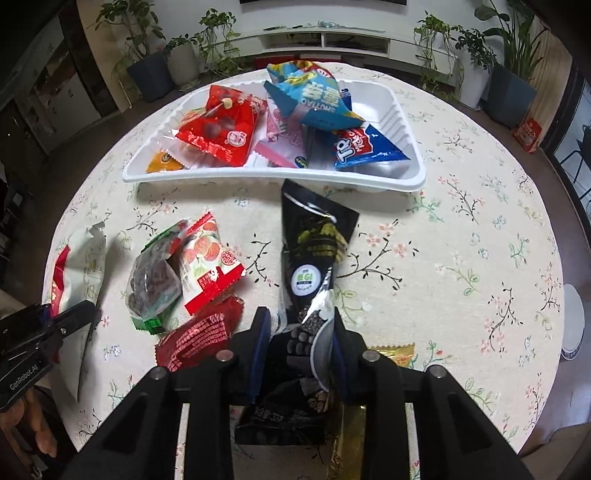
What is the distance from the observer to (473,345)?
0.354ft

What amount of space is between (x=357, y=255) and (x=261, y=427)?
115mm

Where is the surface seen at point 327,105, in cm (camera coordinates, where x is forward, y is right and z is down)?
(13.8, 2.2, -11.0)

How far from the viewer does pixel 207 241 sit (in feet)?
0.455

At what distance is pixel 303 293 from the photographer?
0.098 m

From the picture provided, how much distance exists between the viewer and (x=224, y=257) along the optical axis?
133 millimetres

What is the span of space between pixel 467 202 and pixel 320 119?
0.148 m

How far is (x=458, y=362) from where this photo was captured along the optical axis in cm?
10.5

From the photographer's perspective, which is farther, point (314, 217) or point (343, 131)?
point (343, 131)

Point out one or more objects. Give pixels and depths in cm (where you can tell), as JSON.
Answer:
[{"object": "long black snack packet", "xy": [312, 255], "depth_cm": 10.7}, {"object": "low TV shelf", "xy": [332, 37]}, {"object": "gold bar packet", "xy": [393, 355]}, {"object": "white bin", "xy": [571, 325]}, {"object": "strawberry-print bag", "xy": [209, 259], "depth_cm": 13.3}, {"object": "white tray", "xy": [406, 137], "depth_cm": 16.0}]

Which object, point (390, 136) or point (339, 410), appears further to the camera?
point (390, 136)

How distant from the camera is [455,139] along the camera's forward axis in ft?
0.667

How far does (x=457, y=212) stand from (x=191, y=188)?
9.35 inches

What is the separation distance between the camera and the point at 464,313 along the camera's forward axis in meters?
0.119

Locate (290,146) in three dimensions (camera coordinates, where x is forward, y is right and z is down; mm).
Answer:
(166, -5, -88)

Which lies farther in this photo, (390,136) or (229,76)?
(229,76)

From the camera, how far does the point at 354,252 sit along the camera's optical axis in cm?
14.6

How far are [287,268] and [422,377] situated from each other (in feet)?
0.250
